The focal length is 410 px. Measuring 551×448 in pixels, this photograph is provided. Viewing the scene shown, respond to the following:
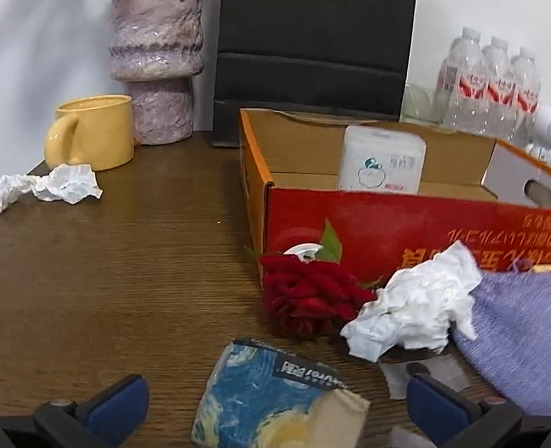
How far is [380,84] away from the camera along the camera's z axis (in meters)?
0.52

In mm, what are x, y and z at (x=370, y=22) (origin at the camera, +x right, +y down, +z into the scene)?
(125, -274, 486)

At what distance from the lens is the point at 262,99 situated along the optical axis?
1.717 feet

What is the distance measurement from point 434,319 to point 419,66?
0.57 m

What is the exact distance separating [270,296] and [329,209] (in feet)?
0.20

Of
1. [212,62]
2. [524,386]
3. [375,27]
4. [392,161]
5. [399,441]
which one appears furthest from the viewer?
[212,62]

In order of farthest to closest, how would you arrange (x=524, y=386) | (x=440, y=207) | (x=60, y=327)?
(x=440, y=207) → (x=60, y=327) → (x=524, y=386)

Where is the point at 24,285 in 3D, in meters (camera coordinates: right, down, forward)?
(-0.174, 0.037, 0.241)

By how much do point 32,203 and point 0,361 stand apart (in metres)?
0.23

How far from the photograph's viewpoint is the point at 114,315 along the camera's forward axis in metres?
0.22

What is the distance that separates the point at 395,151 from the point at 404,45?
288 millimetres

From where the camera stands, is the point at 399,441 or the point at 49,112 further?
the point at 49,112

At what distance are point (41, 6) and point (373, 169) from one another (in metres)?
0.60

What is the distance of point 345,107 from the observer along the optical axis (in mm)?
536

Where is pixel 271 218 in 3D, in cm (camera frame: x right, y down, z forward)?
(-0.2, -0.3, 22.5)

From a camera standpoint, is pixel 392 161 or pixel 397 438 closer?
pixel 397 438

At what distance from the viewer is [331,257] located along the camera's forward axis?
0.20 m

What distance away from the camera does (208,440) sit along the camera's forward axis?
0.460 feet

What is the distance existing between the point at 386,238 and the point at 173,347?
0.14 metres

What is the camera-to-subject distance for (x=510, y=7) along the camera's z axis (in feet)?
1.88

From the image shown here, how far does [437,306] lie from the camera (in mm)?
197

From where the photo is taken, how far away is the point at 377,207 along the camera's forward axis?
230 mm

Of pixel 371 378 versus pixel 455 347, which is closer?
pixel 371 378
